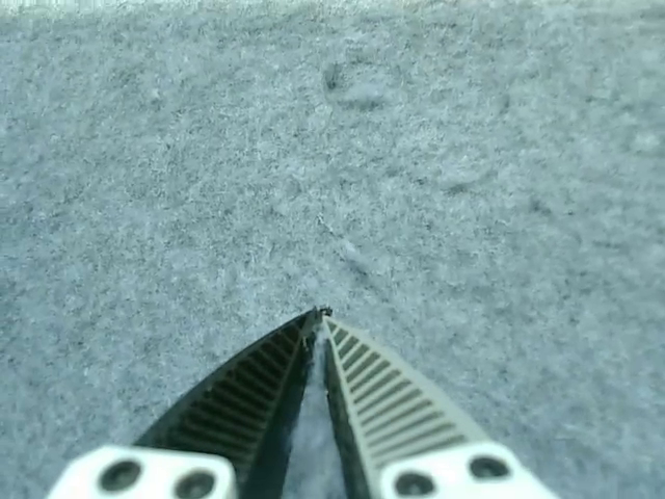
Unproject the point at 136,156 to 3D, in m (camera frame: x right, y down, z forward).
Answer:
(-0.082, -0.039, 0.199)

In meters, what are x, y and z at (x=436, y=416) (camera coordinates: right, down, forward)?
(0.019, 0.030, 0.086)

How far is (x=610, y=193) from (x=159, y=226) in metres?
0.158

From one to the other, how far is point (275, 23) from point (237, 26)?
18mm

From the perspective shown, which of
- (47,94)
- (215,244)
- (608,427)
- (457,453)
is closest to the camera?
(457,453)

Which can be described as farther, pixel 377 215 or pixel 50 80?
pixel 50 80

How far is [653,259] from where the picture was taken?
13.4 centimetres

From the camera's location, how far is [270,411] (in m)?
0.092

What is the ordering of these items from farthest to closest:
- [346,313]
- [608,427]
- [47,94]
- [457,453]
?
[47,94] > [346,313] > [608,427] > [457,453]

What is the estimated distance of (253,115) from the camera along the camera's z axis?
0.187 m

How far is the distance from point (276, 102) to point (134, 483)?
148 millimetres

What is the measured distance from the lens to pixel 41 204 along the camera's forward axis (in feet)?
0.680

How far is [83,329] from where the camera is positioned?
183mm

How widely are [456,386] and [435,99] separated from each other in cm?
9.7

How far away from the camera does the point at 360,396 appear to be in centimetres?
9.3

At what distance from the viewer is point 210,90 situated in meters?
0.197

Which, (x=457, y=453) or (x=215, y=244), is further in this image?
(x=215, y=244)

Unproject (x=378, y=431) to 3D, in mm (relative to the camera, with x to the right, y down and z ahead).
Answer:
(8, 32, 83)

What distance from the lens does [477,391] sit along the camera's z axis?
0.451 ft

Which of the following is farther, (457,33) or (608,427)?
(457,33)

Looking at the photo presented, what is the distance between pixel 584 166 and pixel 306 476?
5.04 inches

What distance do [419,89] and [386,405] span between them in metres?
0.120

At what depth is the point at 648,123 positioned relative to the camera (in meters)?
0.144
